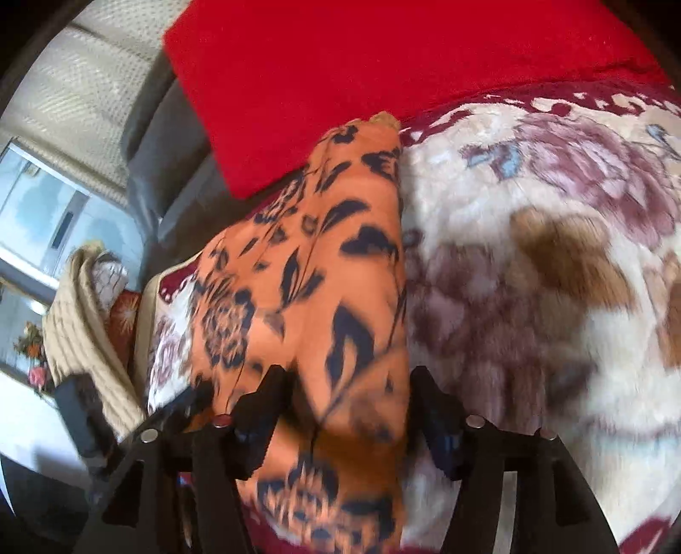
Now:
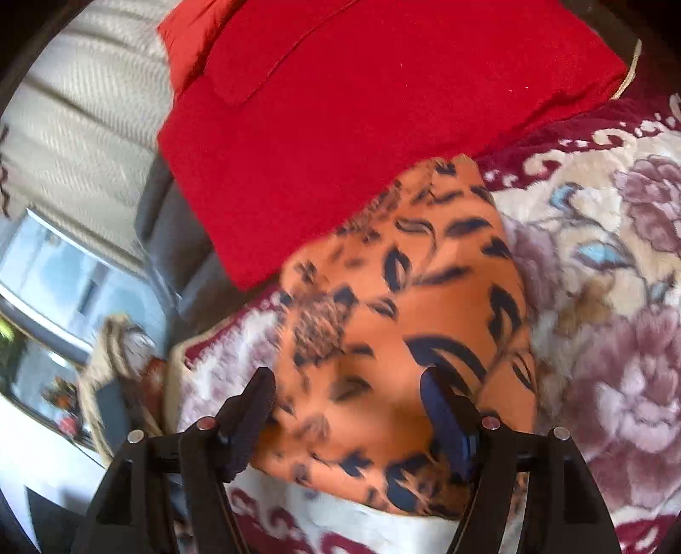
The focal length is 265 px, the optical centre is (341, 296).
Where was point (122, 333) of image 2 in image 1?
[94, 263]
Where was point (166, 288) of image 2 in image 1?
[147, 213]
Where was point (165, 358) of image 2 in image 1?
[139, 290]
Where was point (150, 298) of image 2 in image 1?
[129, 225]
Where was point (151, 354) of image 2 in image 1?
[123, 285]
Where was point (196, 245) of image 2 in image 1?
[185, 158]
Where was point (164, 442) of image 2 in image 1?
on the gripper
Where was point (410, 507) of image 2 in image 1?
on the gripper
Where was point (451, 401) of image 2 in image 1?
on the gripper
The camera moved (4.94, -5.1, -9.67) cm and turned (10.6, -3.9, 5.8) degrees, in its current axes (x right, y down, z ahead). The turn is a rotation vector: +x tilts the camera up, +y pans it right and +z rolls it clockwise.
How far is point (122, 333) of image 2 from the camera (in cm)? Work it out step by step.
Same point in image 1: (94, 263)
Lens distortion: too large to triangulate
Depth: about 65.2 cm
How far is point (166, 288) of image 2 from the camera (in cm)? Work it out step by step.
Same point in image 1: (147, 213)
Lens distortion: too large to triangulate
Depth: about 84.7 cm
